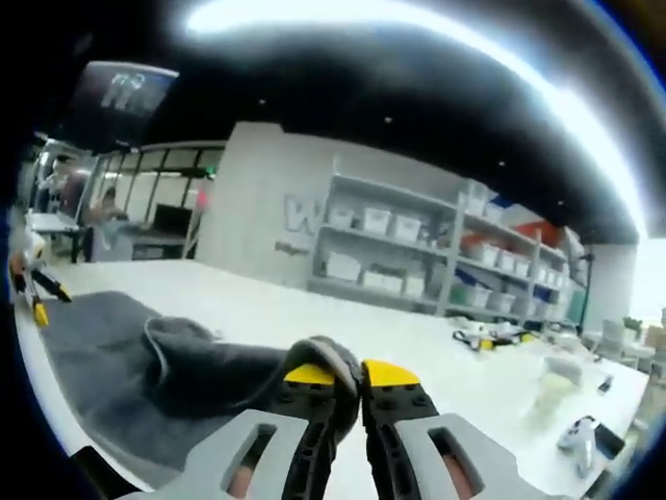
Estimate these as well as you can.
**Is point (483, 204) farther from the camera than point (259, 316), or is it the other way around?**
point (483, 204)

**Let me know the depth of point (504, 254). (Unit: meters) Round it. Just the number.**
2.4

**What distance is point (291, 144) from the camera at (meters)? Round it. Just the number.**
2.7

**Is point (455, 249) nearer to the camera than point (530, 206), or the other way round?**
point (455, 249)

